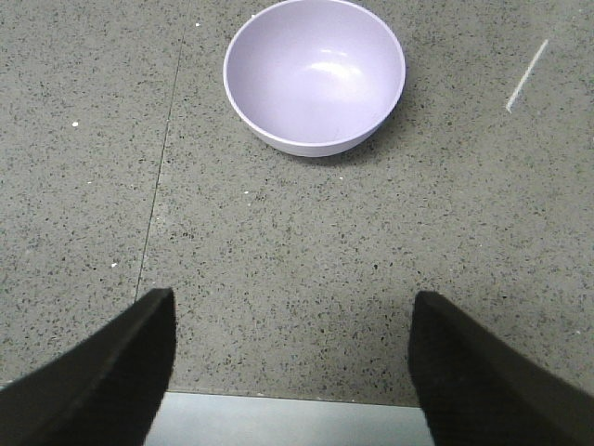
Per the end effector's camera, does it need to go up or down to point at the bowl near (x=314, y=69)? Up, in its own frame.
Advance the TCP 0.2 m along its approach direction: would it remain short of the bowl near (x=314, y=69)? yes
Should the end effector go left or right so it's aligned with the bowl near (x=314, y=69)? Right, judging by the image.
